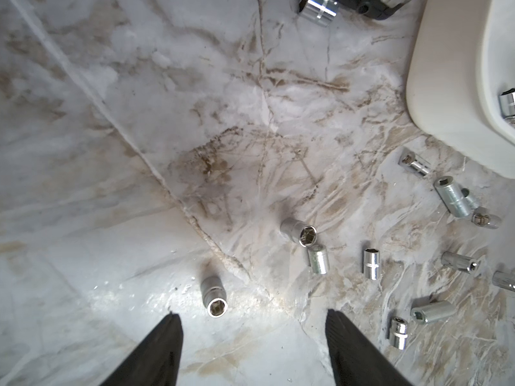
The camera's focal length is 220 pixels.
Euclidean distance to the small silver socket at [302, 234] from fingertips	75 mm.
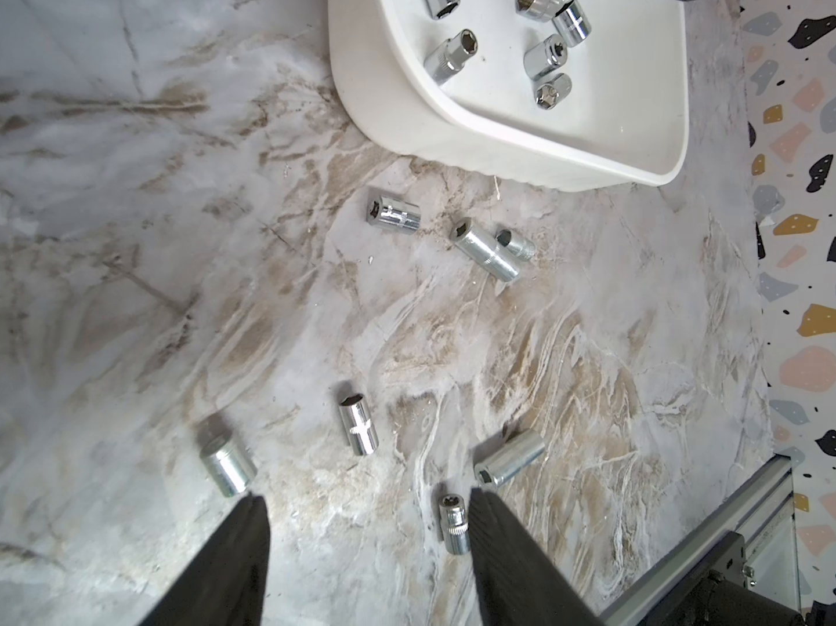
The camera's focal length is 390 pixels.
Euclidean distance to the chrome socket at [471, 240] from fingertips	160 mm.
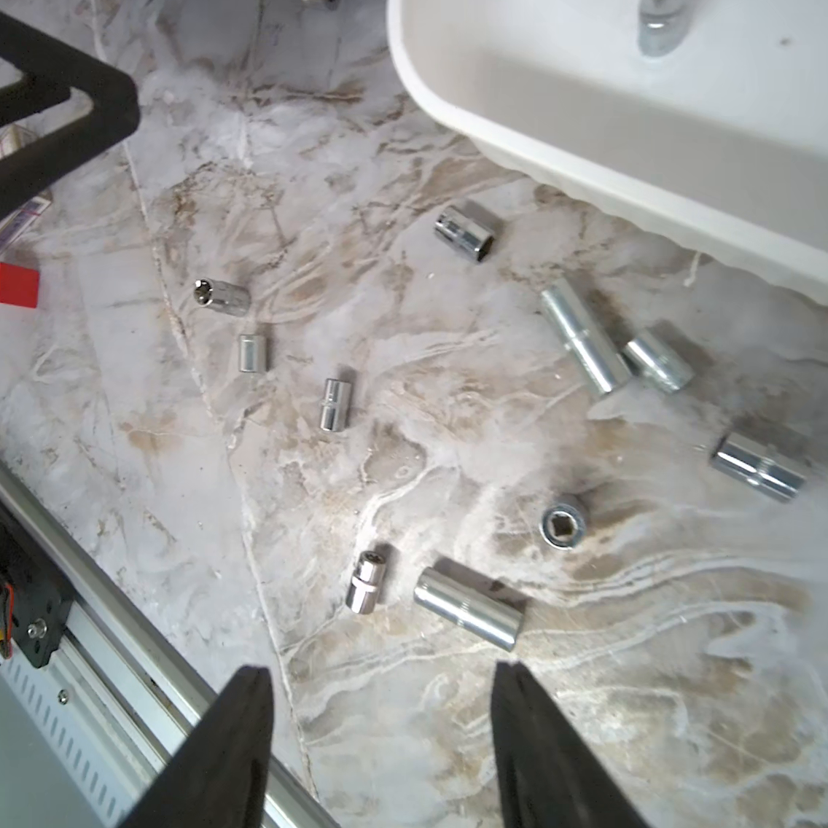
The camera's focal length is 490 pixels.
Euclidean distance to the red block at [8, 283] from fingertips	428 mm.
